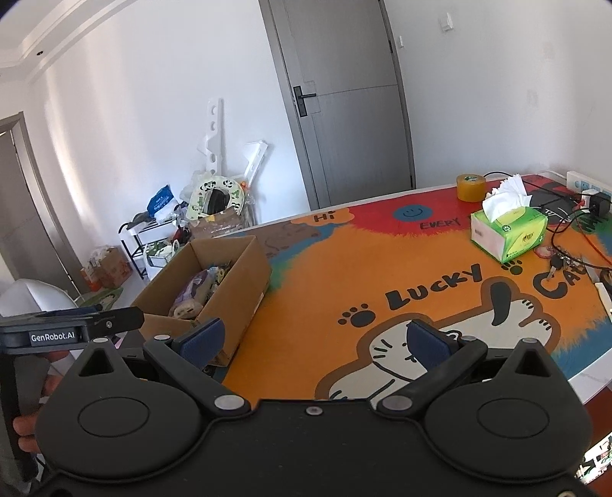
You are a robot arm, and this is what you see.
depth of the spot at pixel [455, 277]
0.412 meters

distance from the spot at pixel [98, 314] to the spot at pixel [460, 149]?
1.530 meters

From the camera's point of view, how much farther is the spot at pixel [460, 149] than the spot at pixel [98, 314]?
1.100 meters

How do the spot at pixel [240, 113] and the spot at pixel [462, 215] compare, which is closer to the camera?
the spot at pixel [462, 215]

